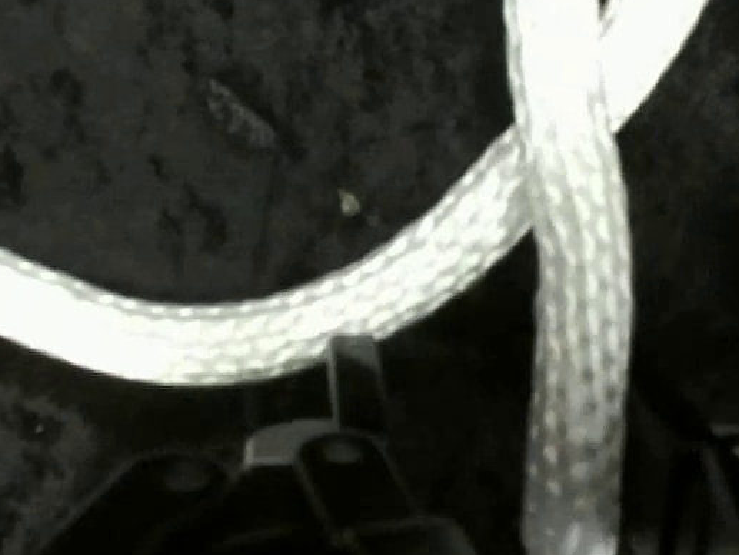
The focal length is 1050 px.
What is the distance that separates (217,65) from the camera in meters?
0.17

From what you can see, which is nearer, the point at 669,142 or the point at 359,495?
the point at 359,495

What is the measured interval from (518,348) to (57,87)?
89 millimetres

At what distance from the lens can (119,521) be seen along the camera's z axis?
0.363 ft

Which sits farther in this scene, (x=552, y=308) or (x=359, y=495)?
(x=552, y=308)

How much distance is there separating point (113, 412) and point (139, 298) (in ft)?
0.07

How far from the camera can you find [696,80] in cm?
17.0

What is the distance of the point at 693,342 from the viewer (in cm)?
17.8

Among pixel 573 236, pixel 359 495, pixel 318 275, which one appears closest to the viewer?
pixel 359 495

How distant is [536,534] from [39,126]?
10.5cm

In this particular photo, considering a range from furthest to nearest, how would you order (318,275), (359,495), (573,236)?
(318,275)
(573,236)
(359,495)

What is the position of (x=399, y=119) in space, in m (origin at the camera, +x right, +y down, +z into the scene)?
(0.005, -0.026, 0.172)

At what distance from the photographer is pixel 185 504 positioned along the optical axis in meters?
0.11

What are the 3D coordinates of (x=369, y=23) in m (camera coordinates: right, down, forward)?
(0.000, -0.041, 0.170)

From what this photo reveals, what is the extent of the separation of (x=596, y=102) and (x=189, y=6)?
6.7 centimetres

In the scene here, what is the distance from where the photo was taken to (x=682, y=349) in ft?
0.58

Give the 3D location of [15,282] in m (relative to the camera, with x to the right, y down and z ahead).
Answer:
(-0.060, 0.001, 0.174)

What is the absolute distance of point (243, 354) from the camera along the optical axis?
0.17 meters

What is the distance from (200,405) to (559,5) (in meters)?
0.09

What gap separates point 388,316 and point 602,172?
4.1cm

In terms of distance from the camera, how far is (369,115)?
172 mm

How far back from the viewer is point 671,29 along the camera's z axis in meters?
0.16
